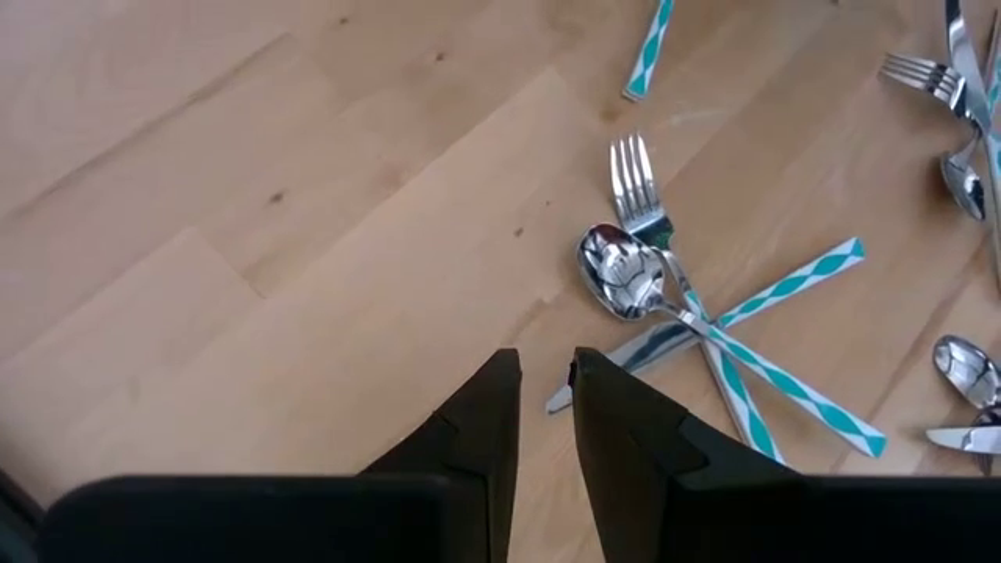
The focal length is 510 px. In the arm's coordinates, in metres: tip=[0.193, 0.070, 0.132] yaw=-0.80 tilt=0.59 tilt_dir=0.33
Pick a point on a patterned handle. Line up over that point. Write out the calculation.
Patterned handle: at (853, 429)
Going straight down, the gripper lands at: (446, 376)
Offset right in the picture ≈ 0.215 m
Offset up in the picture ≈ -0.029 m
Picture right, in the arm's axes = (cos(yaw), sin(yaw)) = (cos(-0.80), sin(-0.80)) = (0.697, -0.717)
Picture up, in the arm's axes = (-sin(yaw), cos(yaw)) = (0.717, 0.697)
Move = offset right * picture right + offset up * picture up = 0.215 * (0.697, -0.717) + (-0.029) * (0.717, 0.697) = (0.129, -0.174) m
New position = tip + move = (0.193, 0.070) + (0.129, -0.174) = (0.322, -0.104) m
Length of the move = sqrt(0.129^2 + (-0.174)^2) = 0.217 m
Lined up before moving (within 0.02 m)? 0.217 >= 0.02, so no
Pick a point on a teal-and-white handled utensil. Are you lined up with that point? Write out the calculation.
Teal-and-white handled utensil: at (665, 338)
Going straight down, the gripper lands at: (446, 376)
Offset right in the picture ≈ 0.116 m
Offset up in the picture ≈ 0.020 m
Picture right, in the arm's axes = (cos(yaw), sin(yaw)) = (cos(-0.80), sin(-0.80)) = (0.697, -0.717)
Picture up, in the arm's axes = (-sin(yaw), cos(yaw)) = (0.717, 0.697)
Move = offset right * picture right + offset up * picture up = 0.116 * (0.697, -0.717) + 0.020 * (0.717, 0.697) = (0.095, -0.069) m
New position = tip + move = (0.193, 0.070) + (0.095, -0.069) = (0.288, 0.001) m
Length of the move = sqrt(0.095^2 + (-0.069)^2) = 0.117 m
Lined up (within 0.02 m)? 0.117 >= 0.02, so no
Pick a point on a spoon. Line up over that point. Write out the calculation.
Spoon: at (620, 263)
Going straight down, the gripper lands at: (446, 376)
Offset right in the picture ≈ 0.081 m
Offset up in the picture ≈ 0.055 m
Picture right, in the arm's axes = (cos(yaw), sin(yaw)) = (cos(-0.80), sin(-0.80)) = (0.697, -0.717)
Picture up, in the arm's axes = (-sin(yaw), cos(yaw)) = (0.717, 0.697)
Move = offset right * picture right + offset up * picture up = 0.081 * (0.697, -0.717) + 0.055 * (0.717, 0.697) = (0.096, -0.020) m
New position = tip + move = (0.193, 0.070) + (0.096, -0.020) = (0.289, 0.050) m
Length of the move = sqrt(0.096^2 + (-0.020)^2) = 0.098 m
Lined up before moving (within 0.02 m)? 0.098 >= 0.02, so no
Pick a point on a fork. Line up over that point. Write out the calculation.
Fork: at (645, 219)
Going straight down, the gripper lands at: (446, 376)
Offset right in the picture ≈ 0.106 m
Offset up in the picture ≈ 0.084 m
Picture right, in the arm's axes = (cos(yaw), sin(yaw)) = (cos(-0.80), sin(-0.80)) = (0.697, -0.717)
Picture up, in the arm's axes = (-sin(yaw), cos(yaw)) = (0.717, 0.697)
Move = offset right * picture right + offset up * picture up = 0.106 * (0.697, -0.717) + 0.084 * (0.717, 0.697) = (0.134, -0.017) m
New position = tip + move = (0.193, 0.070) + (0.134, -0.017) = (0.327, 0.053) m
Length of the move = sqrt(0.134^2 + (-0.017)^2) = 0.135 m
Lined up before moving (within 0.02 m)? 0.135 >= 0.02, so no
